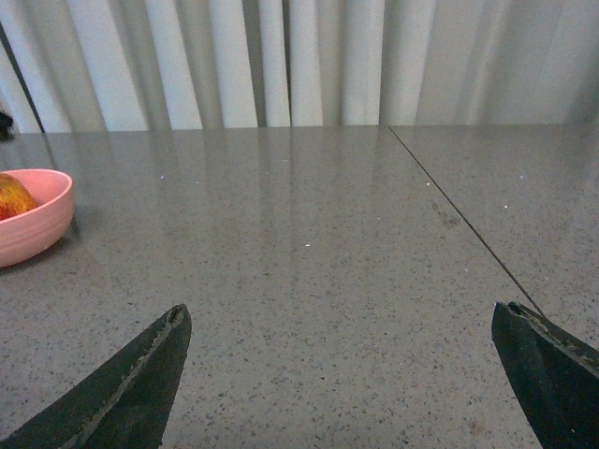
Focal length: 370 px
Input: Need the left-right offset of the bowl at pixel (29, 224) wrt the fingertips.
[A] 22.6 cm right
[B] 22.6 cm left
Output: B
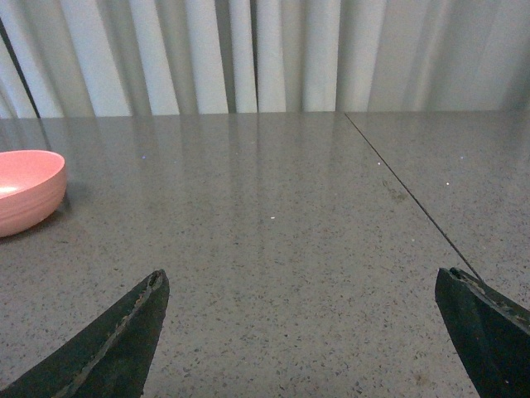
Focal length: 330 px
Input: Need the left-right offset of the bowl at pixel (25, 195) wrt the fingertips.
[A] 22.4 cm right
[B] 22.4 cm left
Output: B
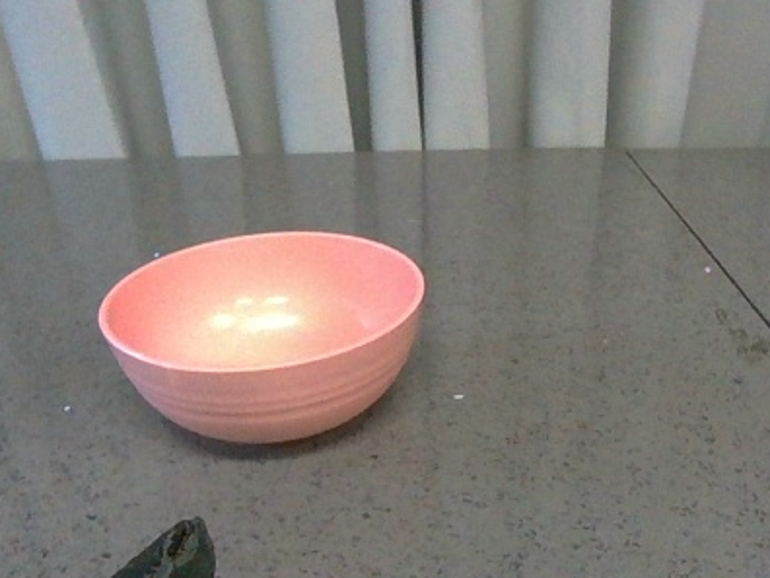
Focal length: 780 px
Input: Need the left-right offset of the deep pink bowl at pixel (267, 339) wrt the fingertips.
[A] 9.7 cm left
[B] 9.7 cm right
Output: A
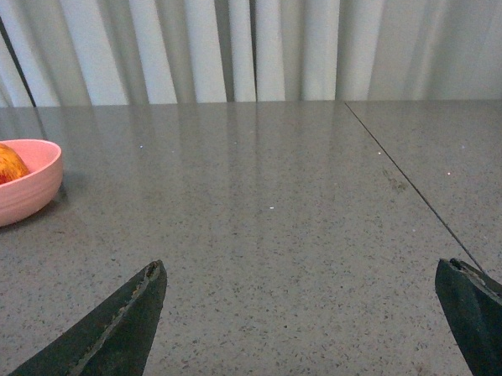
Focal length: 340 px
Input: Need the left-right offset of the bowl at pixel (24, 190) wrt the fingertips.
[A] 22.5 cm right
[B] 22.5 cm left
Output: B
